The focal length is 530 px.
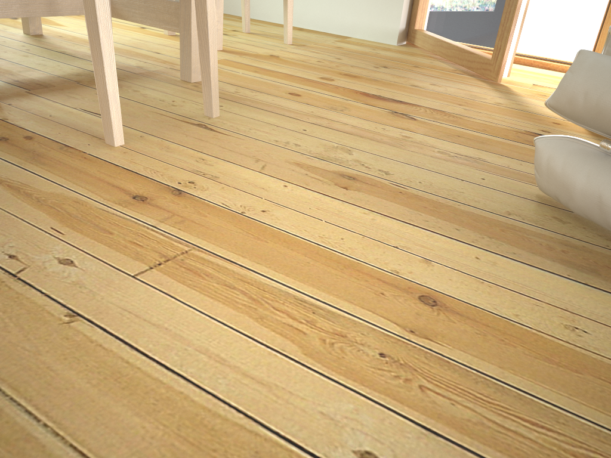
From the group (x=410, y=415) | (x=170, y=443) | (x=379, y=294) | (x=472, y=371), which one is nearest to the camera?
(x=170, y=443)

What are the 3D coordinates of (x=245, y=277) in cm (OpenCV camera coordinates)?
(-8, 9, 75)

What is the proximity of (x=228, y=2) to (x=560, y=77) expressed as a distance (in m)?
2.00

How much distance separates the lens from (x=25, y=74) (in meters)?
1.60

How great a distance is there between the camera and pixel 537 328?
27.7 inches

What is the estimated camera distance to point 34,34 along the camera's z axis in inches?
84.6

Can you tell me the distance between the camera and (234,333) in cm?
64

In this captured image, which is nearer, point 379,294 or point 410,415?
point 410,415

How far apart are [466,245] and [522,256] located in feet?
0.30

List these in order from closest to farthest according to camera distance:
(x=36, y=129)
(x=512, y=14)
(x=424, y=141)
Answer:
(x=36, y=129) → (x=424, y=141) → (x=512, y=14)

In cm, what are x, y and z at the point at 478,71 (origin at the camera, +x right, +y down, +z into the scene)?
(73, -60, 223)

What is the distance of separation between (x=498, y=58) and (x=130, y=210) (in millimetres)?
1713

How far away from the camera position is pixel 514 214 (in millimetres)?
1026

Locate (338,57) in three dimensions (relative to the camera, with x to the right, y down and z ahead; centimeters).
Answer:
(15, -69, 235)

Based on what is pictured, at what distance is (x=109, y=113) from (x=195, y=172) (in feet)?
0.78

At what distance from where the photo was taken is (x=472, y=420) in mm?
551

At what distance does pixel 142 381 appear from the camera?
556 mm

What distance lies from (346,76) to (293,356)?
1576 millimetres

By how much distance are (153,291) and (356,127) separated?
883 millimetres

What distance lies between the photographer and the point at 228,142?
1.24m

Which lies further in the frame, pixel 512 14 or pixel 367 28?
pixel 367 28

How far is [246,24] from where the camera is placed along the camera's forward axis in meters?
2.71
